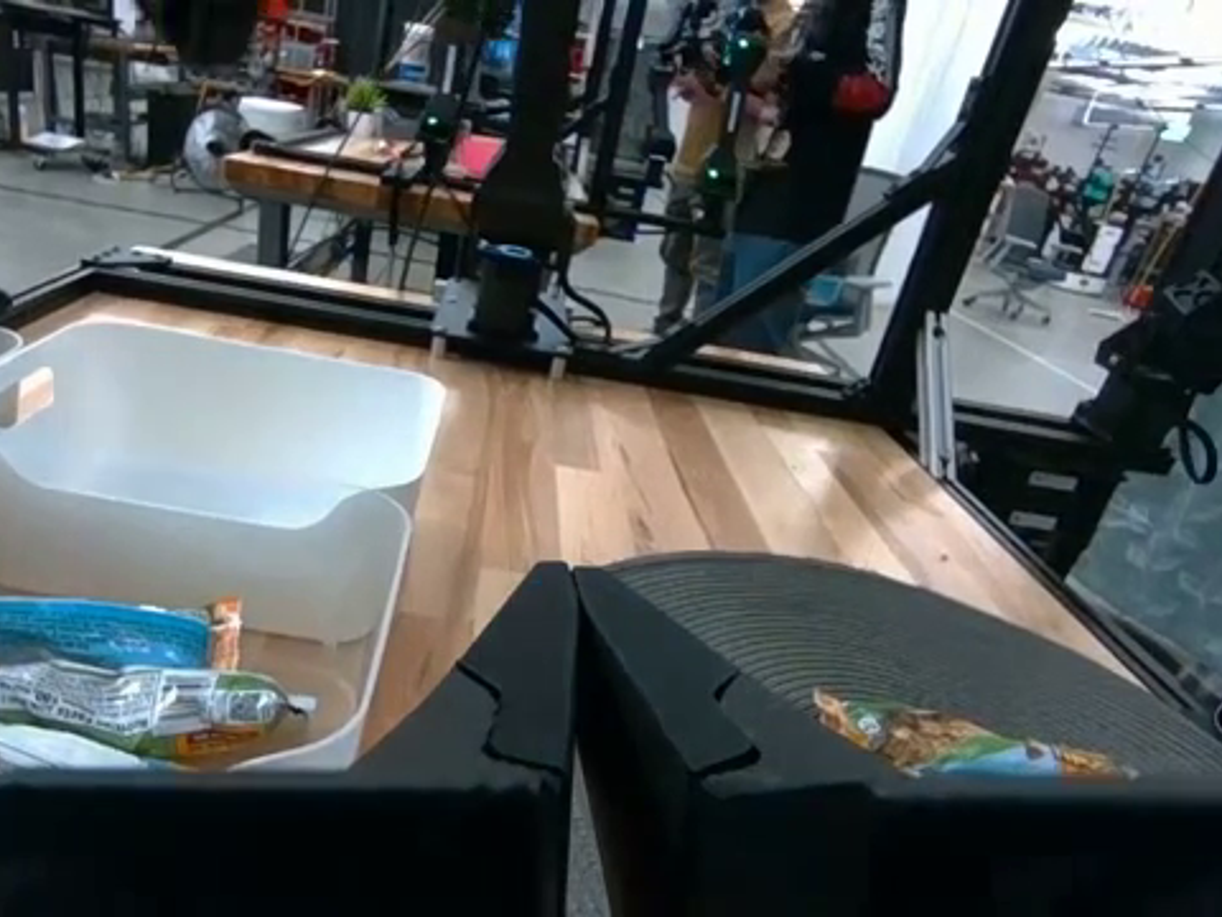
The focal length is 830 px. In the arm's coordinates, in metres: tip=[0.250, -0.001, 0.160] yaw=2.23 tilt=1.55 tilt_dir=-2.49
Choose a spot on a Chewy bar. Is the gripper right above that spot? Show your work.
Chewy bar: pixel (171, 714)
Going straight down, the gripper lands: below the picture
Offset right in the picture ≈ -0.099 m
Offset up in the picture ≈ 0.119 m
Picture right, in the arm's axes = (cos(yaw), sin(yaw)) = (cos(2.23), sin(2.23)) = (-0.612, 0.790)
Picture up, in the arm's axes = (-sin(yaw), cos(yaw)) = (-0.790, -0.612)
Move = offset right · picture right + offset up · picture up = -0.099 · (-0.612, 0.790) + 0.119 · (-0.790, -0.612) = (-0.033, -0.151) m
New position = tip + move = (0.250, -0.001) + (-0.033, -0.151) = (0.217, -0.152) m
Length of the move = √((-0.033)² + (-0.151)²) = 0.155 m
Lined up (within 0.02 m)? 0.155 ≥ 0.02, so no
